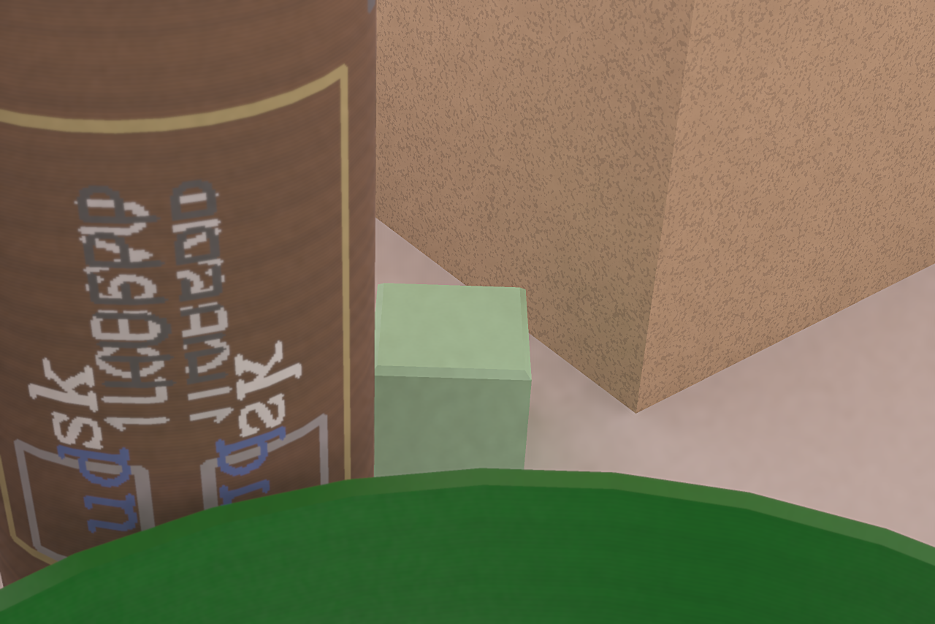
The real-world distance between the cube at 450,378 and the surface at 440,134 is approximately 7.7 cm.
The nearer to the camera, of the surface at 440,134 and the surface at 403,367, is the surface at 403,367.
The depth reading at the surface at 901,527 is 25.7 cm.
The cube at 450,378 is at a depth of 24.4 cm.
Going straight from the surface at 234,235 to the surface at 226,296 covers 0.7 cm.
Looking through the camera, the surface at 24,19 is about 13.1 cm away.
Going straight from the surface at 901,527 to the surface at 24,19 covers 18.6 cm.
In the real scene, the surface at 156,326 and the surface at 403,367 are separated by 9.5 cm, point to point.
